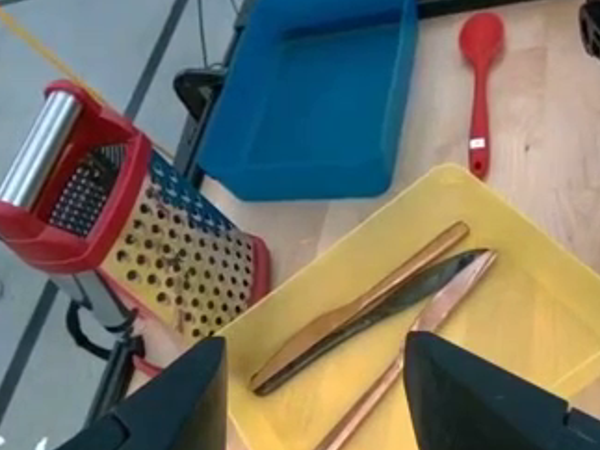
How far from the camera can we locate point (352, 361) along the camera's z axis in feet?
1.61

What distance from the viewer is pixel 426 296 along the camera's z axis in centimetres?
49.3

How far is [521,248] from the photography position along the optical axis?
0.47 m

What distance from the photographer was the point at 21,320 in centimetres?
189.6

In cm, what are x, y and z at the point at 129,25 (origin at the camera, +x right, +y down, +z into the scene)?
(-77.5, -90.0, 269.6)

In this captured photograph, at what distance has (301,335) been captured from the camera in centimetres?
51.2

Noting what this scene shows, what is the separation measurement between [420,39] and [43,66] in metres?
2.57

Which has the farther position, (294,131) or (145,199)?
(294,131)

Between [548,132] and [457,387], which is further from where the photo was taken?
[548,132]

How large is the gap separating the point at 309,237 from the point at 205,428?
19.48 inches

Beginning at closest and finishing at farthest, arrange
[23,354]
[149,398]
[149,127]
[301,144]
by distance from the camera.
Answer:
[149,398]
[301,144]
[23,354]
[149,127]

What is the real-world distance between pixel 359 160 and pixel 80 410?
4.550 feet

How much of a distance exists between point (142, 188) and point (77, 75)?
246.7cm

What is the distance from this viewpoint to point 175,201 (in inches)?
17.46

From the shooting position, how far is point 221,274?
0.49 m

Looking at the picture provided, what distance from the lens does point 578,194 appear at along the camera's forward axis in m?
0.50

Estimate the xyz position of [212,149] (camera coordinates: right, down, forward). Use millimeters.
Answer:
(-90, -76, 611)

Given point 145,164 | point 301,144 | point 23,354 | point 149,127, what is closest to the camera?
point 145,164

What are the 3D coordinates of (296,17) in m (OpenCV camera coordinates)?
(-0.006, -0.245, 0.725)

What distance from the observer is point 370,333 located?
499mm

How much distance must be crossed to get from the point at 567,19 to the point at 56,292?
172.1 centimetres

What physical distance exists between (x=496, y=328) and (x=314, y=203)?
0.695ft

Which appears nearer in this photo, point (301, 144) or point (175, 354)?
point (175, 354)
